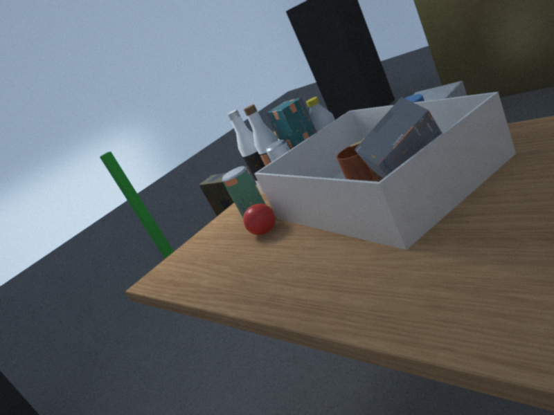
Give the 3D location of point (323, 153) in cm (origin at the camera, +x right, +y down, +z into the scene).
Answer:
(11.1, -12.7, 110.5)

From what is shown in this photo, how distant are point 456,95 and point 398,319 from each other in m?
2.08

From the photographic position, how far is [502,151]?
81.2cm

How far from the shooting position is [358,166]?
3.116 ft

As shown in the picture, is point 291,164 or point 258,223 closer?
point 258,223

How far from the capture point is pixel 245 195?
3.596 ft

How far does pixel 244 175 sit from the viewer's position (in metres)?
1.09

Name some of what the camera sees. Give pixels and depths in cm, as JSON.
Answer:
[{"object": "can", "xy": [242, 189], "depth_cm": 109.0}, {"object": "box", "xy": [397, 137], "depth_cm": 73.2}]

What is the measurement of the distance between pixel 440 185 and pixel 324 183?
19.0 centimetres

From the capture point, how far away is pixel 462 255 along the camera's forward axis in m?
0.65

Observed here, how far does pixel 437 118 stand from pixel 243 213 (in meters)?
0.48

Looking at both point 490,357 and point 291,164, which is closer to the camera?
point 490,357

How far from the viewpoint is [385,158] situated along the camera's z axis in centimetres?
72.9

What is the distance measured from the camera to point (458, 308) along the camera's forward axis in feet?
1.84

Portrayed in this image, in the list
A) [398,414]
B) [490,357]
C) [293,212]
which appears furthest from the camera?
[398,414]

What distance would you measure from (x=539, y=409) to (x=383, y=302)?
2.483 ft

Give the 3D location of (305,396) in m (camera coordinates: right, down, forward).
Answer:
(0.089, 0.601, 1.478)

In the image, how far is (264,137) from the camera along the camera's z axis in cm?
115.3
